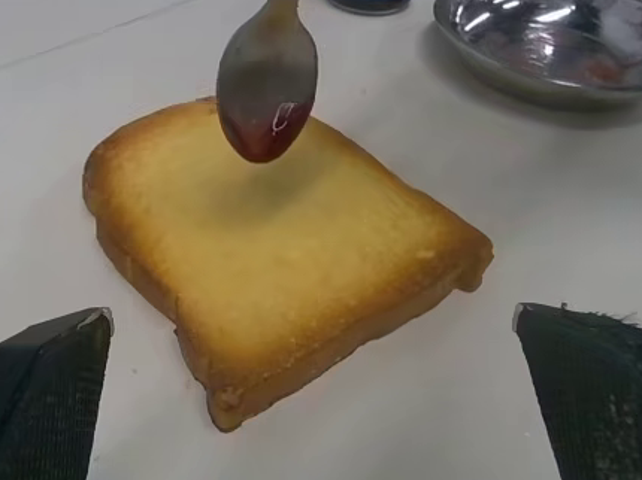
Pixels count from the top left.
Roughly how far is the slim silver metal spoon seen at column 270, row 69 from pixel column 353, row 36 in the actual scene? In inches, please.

About 8.4 inches.

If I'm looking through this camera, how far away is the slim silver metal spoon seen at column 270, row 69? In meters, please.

About 0.156 meters.

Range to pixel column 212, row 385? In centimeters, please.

About 15.8 centimeters.

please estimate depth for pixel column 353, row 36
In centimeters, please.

About 35.4 centimeters.

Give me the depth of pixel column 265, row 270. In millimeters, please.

About 186 millimeters.

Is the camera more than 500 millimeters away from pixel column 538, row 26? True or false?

False.

